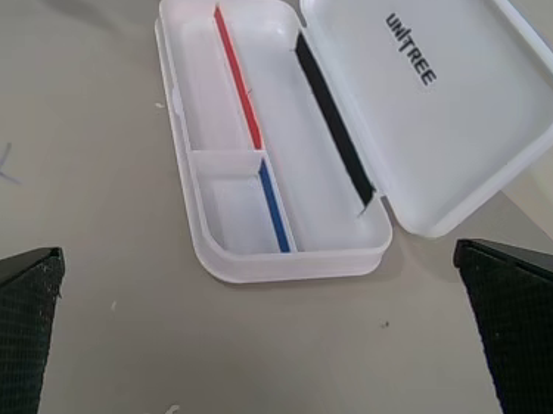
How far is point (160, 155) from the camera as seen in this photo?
262mm

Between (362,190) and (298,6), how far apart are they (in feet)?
0.538

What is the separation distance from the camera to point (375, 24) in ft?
0.944

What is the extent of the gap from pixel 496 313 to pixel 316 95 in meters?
0.229

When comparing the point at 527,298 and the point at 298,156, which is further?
the point at 298,156

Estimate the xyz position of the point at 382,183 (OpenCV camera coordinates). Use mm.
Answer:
(47, -10, 265)

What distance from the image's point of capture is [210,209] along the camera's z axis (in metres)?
0.250

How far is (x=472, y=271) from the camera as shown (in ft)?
0.338

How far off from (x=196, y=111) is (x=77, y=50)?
0.075 meters

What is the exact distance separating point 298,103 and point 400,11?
6.7 centimetres

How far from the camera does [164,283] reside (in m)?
0.221

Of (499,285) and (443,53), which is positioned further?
(443,53)

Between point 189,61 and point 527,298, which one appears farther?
point 189,61

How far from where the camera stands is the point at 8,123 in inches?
10.04

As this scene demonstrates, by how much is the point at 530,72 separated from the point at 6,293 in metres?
0.190

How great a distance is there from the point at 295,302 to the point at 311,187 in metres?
0.062

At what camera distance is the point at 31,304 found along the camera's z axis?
0.275 ft

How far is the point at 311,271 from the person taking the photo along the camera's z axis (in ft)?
0.761

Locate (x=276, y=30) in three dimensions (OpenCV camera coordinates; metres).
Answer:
(0.000, -0.104, 0.343)

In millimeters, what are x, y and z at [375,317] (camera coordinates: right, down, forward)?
(38, 43, 230)

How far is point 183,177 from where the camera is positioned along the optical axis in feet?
0.820
